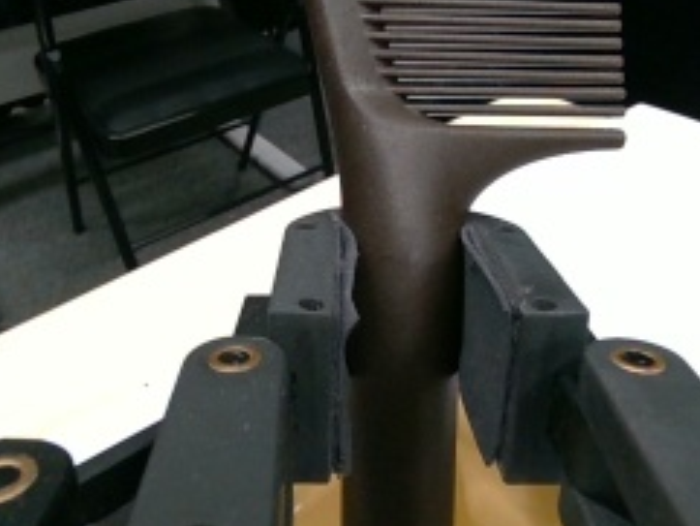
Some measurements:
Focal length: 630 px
Looking through the camera, the spot at (x=164, y=129) is about 973 millimeters away.
The spot at (x=33, y=132) is more remote from the camera than the spot at (x=527, y=446) by 1713 millimeters.
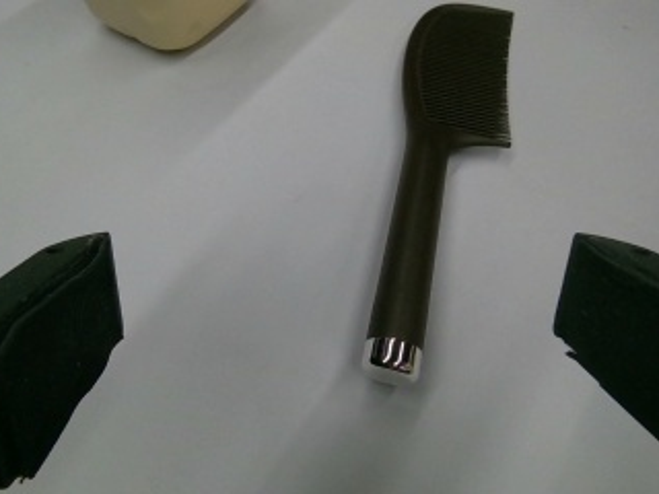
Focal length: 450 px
Looking through the camera, the spot at (x=314, y=173) is about 204 millimeters away.
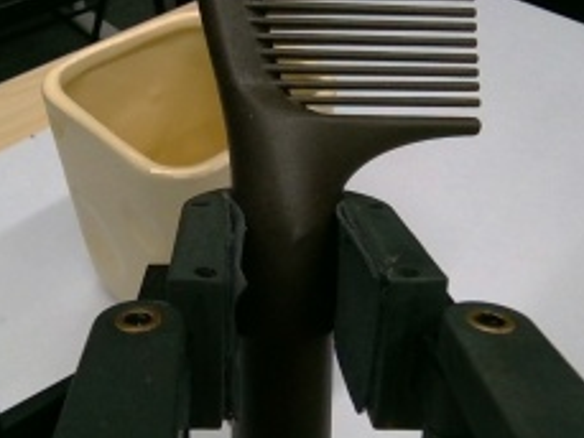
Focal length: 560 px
Looking through the camera, the spot at (x=488, y=199) is about 324 millimeters away.
